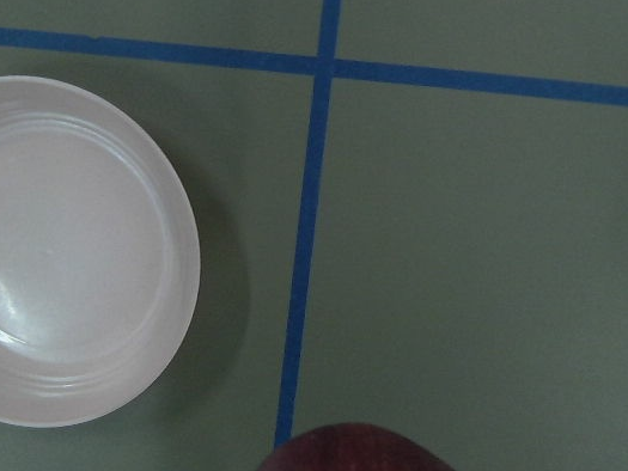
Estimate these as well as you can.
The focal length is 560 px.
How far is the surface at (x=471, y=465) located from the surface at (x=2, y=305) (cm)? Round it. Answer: 31
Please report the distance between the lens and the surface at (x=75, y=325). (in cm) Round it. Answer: 34
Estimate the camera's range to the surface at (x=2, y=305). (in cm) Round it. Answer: 34
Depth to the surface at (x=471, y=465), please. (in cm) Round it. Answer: 34
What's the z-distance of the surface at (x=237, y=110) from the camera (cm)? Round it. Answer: 32
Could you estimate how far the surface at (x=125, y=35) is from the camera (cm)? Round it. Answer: 32
